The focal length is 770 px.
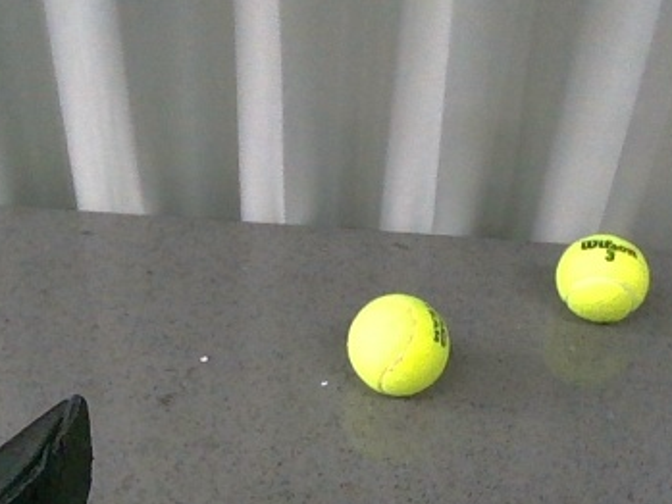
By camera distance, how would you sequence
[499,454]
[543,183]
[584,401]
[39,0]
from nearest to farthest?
1. [499,454]
2. [584,401]
3. [39,0]
4. [543,183]

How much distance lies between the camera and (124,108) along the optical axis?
2.175 ft

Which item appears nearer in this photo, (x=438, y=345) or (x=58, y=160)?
(x=438, y=345)

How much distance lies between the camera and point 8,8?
64.7 cm

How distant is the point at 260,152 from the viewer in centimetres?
68.4

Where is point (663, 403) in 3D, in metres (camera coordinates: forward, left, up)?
(0.524, -0.224, -0.104)

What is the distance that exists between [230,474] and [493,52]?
1.303 feet

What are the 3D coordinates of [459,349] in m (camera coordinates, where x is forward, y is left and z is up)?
(0.563, -0.090, -0.071)

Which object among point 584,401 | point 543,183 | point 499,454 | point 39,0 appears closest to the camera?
point 499,454

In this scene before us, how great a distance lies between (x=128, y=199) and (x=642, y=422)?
0.48 metres

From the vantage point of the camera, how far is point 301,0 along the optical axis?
2.003ft

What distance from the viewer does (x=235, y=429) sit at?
0.48m

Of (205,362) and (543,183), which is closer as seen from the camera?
(205,362)

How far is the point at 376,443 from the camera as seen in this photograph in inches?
18.62

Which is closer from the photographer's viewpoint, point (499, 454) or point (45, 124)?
point (499, 454)

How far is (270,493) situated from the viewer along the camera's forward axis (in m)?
0.43

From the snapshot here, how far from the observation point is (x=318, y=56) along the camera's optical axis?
642 millimetres

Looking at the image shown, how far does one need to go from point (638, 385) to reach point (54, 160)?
0.55 metres

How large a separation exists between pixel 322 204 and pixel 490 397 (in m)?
0.27

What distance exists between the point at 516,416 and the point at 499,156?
269mm

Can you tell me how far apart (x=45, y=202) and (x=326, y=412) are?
0.41 meters

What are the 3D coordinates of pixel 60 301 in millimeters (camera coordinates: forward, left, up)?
(588, 212, -38)

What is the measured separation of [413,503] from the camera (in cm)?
43.3
